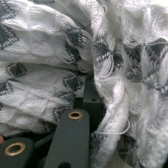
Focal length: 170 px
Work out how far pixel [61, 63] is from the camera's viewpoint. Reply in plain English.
By my estimate, pixel [61, 63] is 105 mm from the camera.
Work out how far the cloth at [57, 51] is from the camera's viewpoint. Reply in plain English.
By my estimate, the cloth at [57, 51] is 100 mm from the camera.
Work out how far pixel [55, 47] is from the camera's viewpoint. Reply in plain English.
By my estimate, pixel [55, 47] is 99 mm from the camera.
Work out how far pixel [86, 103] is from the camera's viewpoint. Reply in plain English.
By my estimate, pixel [86, 103] is 85 mm from the camera.
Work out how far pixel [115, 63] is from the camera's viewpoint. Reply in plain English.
By my estimate, pixel [115, 63] is 85 mm from the camera.
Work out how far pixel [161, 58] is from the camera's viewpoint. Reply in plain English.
By my estimate, pixel [161, 58] is 59 mm from the camera.
